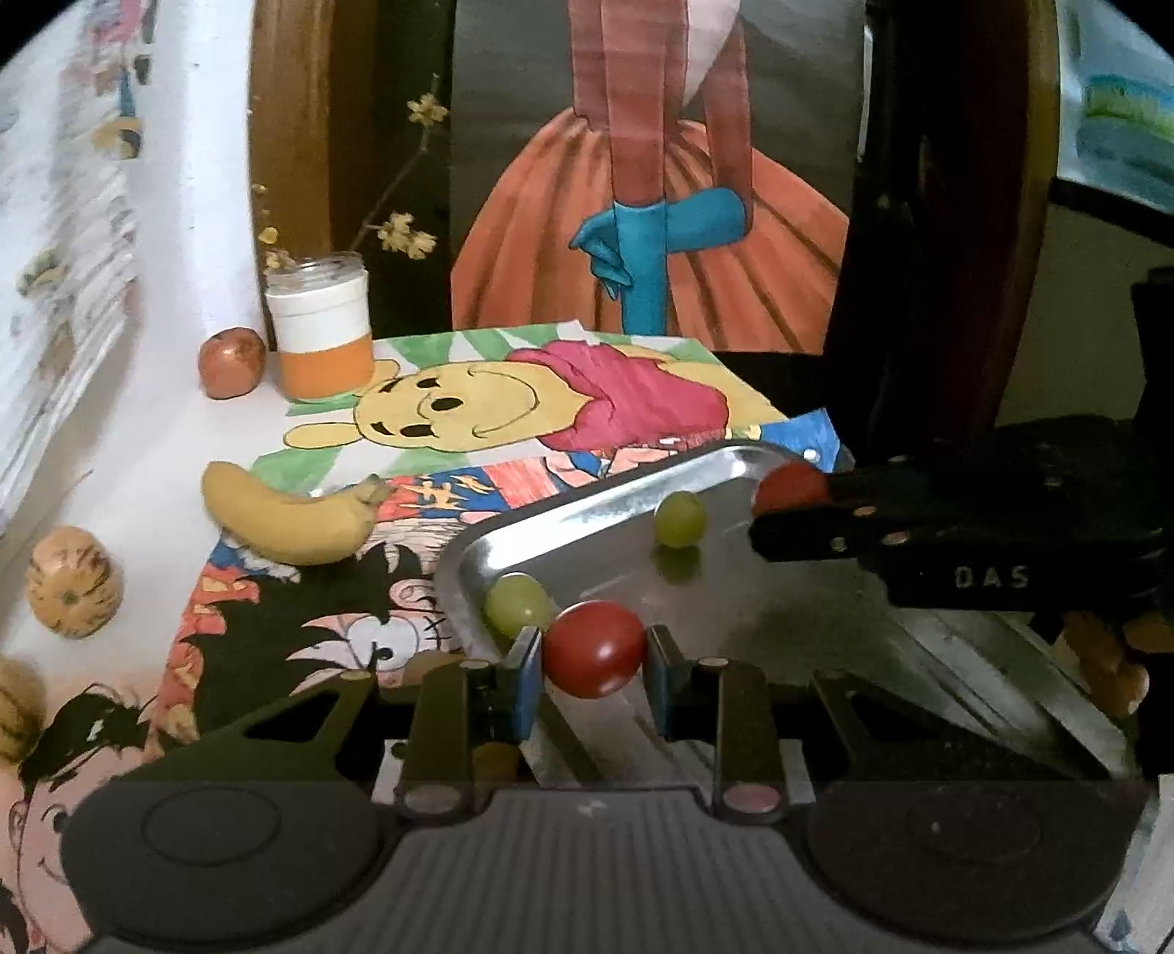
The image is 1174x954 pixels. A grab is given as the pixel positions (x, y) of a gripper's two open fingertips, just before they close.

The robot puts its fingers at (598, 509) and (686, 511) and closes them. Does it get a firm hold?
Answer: No

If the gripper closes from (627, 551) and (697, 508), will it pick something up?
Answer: Yes

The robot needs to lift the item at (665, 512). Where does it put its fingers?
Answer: [[636, 511], [727, 561]]

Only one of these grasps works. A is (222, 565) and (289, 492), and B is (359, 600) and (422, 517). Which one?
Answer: A

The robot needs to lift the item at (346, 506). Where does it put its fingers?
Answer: [[196, 561], [282, 481]]

